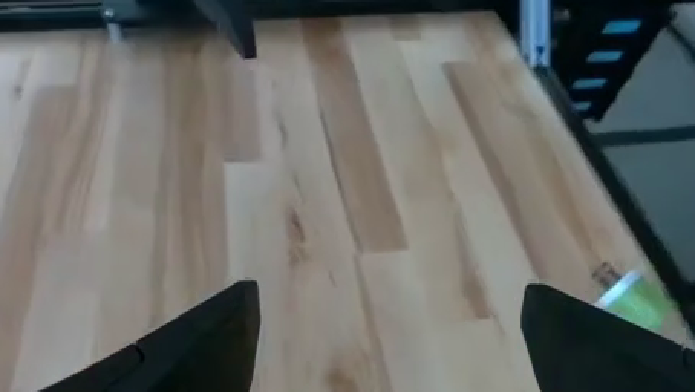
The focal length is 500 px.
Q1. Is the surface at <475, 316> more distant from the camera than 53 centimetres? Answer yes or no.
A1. no

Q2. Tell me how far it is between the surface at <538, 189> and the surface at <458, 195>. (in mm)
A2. 72

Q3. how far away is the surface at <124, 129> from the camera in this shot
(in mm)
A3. 433

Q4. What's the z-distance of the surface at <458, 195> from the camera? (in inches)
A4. 16.3

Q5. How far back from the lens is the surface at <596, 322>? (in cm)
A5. 8.3

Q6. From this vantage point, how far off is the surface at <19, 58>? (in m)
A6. 0.481

